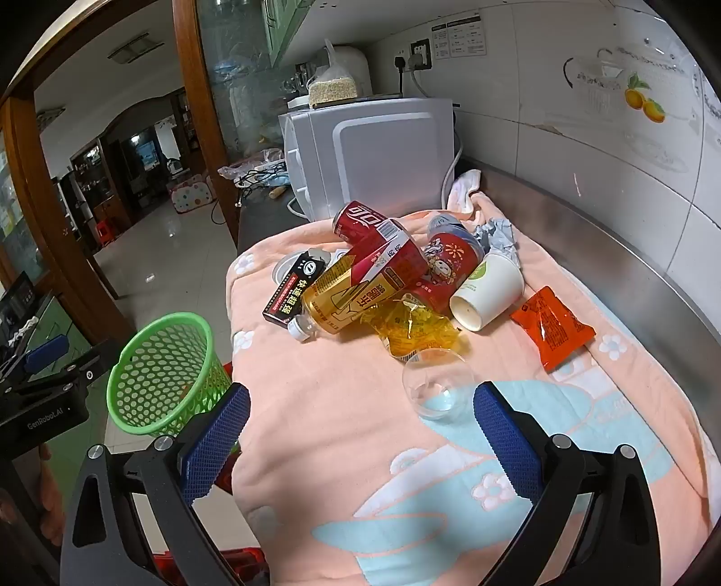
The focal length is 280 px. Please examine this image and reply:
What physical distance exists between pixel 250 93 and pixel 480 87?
3.282 feet

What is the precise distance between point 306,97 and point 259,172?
331 mm

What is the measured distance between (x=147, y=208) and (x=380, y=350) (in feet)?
19.971

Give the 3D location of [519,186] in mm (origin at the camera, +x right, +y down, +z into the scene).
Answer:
(278, -211, 393)

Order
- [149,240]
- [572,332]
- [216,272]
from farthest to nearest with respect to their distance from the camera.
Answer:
[149,240] → [216,272] → [572,332]

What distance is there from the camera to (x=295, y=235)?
0.476 m

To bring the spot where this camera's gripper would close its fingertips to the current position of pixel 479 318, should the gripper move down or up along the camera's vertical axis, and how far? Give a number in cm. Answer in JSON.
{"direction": "up", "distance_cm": 2.4}

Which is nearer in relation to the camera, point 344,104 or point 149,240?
point 344,104

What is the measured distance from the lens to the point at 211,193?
134.53 inches

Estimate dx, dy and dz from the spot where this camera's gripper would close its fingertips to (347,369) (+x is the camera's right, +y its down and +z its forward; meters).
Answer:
(-0.015, 0.034, 0.179)

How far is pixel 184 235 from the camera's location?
8.969 ft

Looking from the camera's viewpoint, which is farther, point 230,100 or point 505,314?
point 230,100

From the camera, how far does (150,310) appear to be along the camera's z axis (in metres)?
1.748

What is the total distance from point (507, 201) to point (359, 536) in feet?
1.788

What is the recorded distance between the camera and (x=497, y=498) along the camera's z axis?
0.182 meters

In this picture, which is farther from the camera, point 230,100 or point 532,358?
point 230,100

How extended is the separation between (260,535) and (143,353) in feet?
1.580

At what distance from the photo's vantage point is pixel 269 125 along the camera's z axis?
3.289ft

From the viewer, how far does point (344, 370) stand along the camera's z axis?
30.7 centimetres

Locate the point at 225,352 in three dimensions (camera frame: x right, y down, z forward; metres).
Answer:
(-0.729, 0.243, 1.365)

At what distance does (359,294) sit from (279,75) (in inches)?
47.53

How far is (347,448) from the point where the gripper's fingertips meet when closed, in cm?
14.9

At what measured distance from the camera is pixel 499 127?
1.290ft

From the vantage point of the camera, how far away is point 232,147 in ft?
3.244

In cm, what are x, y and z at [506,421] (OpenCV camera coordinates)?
(4.9, 3.8, 7.8)

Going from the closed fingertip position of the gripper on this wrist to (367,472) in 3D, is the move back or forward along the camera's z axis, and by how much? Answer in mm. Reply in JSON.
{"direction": "forward", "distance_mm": 93}

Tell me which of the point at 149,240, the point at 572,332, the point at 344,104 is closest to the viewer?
the point at 572,332
